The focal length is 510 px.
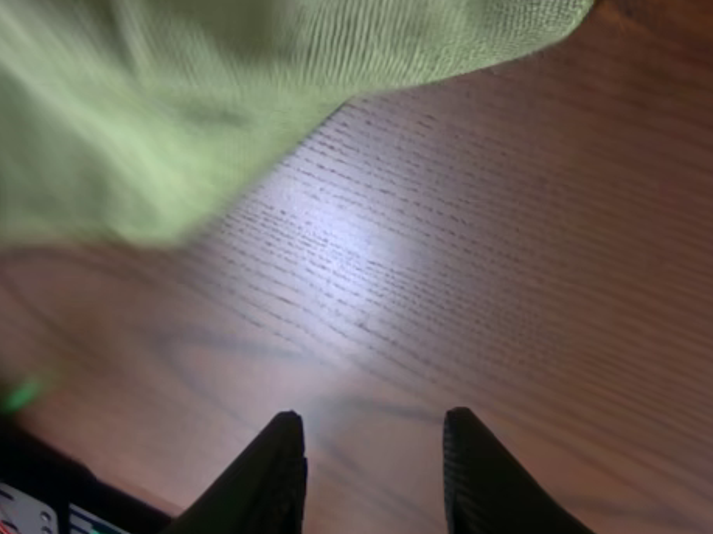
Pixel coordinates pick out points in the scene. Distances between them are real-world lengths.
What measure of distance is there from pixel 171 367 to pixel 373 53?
0.677 ft

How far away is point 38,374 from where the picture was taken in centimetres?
33.3

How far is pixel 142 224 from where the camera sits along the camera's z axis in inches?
9.77

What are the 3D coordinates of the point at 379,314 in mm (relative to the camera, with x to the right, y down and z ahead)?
(11, 21, 229)

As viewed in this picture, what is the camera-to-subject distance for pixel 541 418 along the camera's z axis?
0.746ft

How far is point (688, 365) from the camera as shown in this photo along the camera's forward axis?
7.70 inches

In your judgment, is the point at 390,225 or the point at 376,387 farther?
the point at 376,387

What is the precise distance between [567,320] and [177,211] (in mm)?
179

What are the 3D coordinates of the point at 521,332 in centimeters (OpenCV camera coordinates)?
(7.0, 2.8, 21.2)

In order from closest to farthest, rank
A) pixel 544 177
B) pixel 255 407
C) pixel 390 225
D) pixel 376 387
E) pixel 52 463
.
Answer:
1. pixel 544 177
2. pixel 390 225
3. pixel 376 387
4. pixel 255 407
5. pixel 52 463

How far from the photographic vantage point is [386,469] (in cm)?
27.3

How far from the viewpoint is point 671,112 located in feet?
0.524

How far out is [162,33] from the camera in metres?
0.196

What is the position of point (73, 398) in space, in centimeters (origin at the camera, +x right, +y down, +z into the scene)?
(-18.6, 8.6, 33.3)

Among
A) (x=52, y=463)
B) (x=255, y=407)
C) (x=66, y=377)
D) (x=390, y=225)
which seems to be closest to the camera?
(x=390, y=225)

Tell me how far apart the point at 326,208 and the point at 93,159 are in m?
0.118

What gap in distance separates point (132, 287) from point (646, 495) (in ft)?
0.898

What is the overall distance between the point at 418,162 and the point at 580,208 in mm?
62

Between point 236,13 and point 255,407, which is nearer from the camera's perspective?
point 236,13

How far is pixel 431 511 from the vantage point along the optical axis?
0.909 ft

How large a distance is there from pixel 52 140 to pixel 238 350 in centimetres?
13.7

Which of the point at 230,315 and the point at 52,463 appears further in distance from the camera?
the point at 52,463

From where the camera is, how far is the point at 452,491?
0.266 feet
